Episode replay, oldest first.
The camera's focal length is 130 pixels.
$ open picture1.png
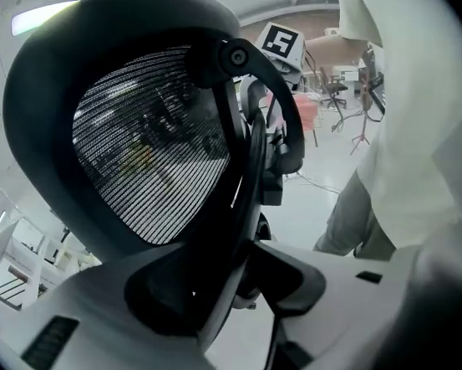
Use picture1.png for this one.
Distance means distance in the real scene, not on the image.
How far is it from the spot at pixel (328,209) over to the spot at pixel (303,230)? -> ~319mm.
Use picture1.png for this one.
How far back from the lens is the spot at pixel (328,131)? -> ~1668mm.
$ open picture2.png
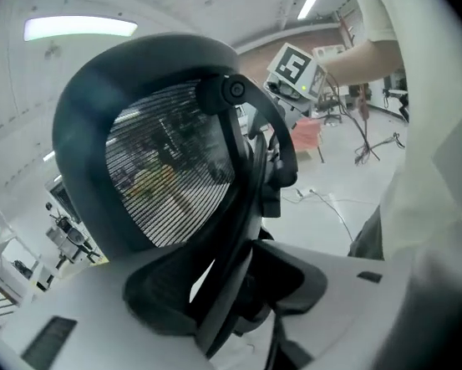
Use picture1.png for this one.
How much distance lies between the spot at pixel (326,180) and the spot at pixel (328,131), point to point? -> ~1068mm.
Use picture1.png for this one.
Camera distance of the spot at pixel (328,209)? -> ~1010mm.
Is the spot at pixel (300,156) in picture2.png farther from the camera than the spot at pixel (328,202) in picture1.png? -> Yep.
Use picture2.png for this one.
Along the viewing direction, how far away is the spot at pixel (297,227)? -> ~1101mm.
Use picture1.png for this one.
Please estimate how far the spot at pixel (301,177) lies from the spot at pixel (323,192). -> ~296mm.
